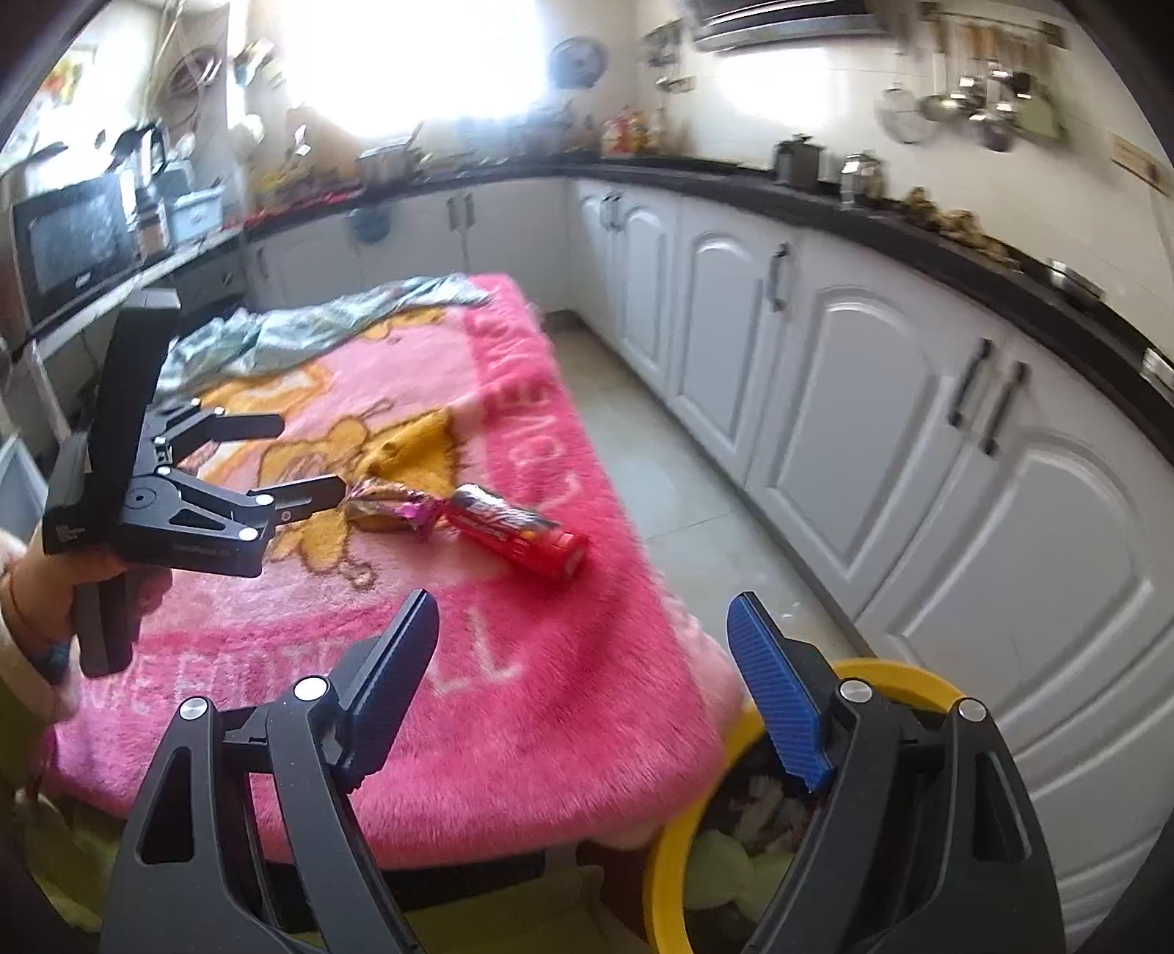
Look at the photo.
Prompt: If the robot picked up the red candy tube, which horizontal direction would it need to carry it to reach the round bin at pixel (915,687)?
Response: Right.

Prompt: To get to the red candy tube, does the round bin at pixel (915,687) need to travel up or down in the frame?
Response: Up.

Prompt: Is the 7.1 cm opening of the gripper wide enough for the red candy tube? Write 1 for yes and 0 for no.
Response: 1

